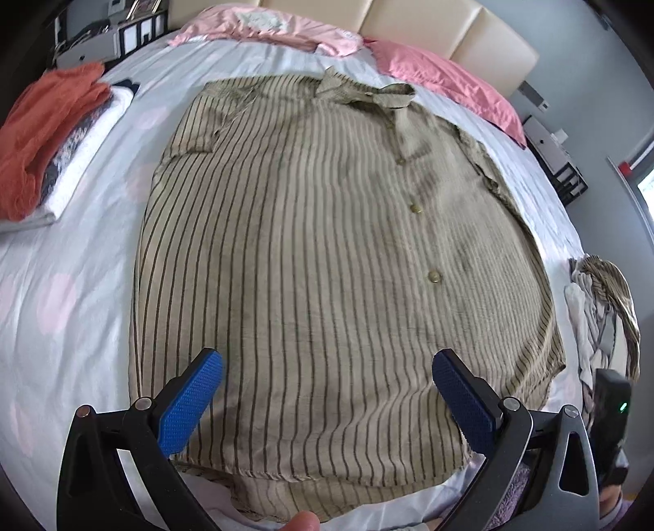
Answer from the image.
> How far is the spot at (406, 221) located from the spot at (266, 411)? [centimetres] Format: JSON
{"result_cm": 25.8}
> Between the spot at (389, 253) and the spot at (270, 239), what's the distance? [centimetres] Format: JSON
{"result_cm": 12.6}
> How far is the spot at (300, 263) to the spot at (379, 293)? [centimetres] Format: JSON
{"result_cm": 8.1}
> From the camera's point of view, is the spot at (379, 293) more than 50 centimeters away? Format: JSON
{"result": false}
